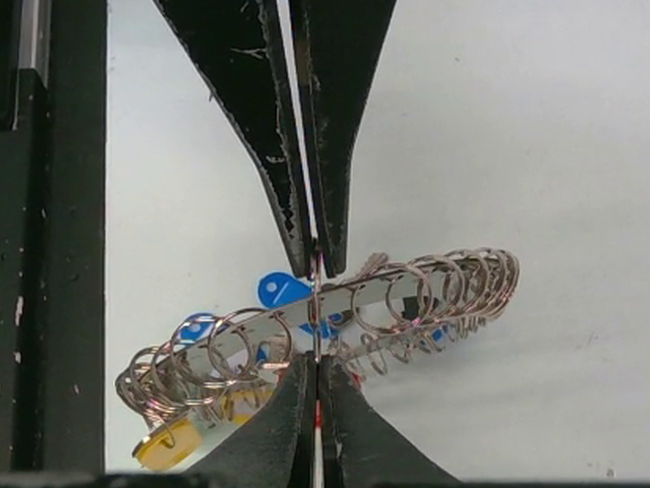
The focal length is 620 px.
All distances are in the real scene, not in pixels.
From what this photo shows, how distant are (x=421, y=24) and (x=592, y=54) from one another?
0.113 meters

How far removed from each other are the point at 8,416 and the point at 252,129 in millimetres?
241

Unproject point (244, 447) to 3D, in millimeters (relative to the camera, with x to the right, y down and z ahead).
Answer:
(-12, 29, 86)

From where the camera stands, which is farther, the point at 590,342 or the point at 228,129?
the point at 228,129

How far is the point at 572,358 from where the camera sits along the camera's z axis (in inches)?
12.64

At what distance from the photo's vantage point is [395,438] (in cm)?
9.1

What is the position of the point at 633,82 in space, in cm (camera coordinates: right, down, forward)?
(19.7, -10.2, 40.0)

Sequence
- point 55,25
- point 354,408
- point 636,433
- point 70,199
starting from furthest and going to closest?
point 55,25 > point 70,199 > point 636,433 > point 354,408

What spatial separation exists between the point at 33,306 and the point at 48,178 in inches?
3.06

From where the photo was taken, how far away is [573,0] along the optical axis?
1.392ft

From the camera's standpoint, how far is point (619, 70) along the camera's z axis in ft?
1.322

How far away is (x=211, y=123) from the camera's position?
1.200ft

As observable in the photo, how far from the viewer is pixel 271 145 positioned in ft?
0.409

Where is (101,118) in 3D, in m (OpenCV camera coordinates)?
(-0.131, -0.073, 0.366)

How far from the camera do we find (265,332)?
175 mm

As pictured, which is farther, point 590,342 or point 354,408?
point 590,342

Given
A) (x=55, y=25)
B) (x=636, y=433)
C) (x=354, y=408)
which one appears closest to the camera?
(x=354, y=408)

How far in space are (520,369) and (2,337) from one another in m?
0.265

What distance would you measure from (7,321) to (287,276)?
0.144 m

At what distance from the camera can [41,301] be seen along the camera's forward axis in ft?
1.049

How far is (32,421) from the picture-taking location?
0.294m

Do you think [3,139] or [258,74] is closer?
[258,74]
